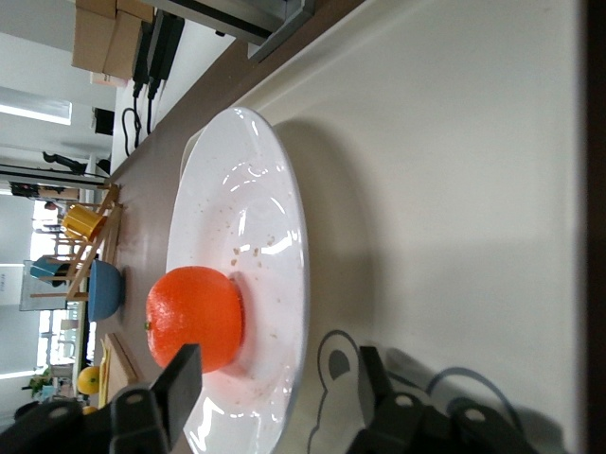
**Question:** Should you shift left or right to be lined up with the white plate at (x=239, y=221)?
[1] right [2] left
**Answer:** 2

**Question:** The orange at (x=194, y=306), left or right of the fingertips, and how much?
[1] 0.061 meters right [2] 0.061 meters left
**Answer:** 2

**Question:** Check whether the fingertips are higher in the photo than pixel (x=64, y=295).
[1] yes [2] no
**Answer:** 2

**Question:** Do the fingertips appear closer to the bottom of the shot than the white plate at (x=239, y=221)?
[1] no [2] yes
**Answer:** 2

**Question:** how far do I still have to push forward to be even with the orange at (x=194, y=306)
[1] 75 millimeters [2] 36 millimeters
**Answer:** 1

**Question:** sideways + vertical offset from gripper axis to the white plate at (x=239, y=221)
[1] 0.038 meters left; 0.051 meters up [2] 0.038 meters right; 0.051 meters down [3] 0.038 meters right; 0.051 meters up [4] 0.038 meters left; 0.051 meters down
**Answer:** 1

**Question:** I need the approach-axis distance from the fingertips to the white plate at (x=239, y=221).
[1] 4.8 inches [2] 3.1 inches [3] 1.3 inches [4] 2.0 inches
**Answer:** 1

